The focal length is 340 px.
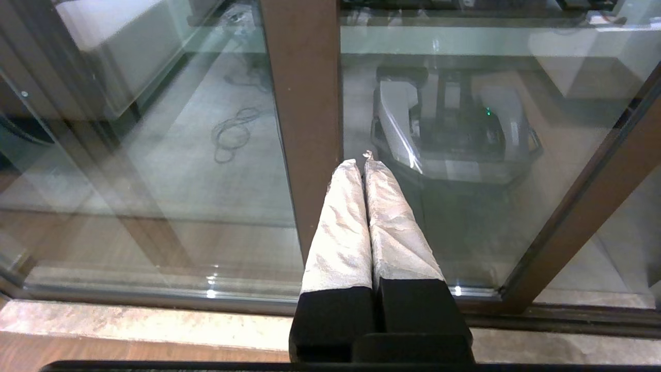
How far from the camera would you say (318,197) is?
18.71 inches

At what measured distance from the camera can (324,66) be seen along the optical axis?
329mm

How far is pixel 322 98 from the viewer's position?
35.6 cm

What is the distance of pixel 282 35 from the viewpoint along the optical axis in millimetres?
304

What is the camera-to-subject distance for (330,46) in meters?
0.315

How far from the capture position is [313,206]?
48.9 cm

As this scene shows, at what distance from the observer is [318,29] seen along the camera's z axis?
30.2 cm

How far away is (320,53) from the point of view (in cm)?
31.9

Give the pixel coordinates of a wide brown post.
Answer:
(304, 104)
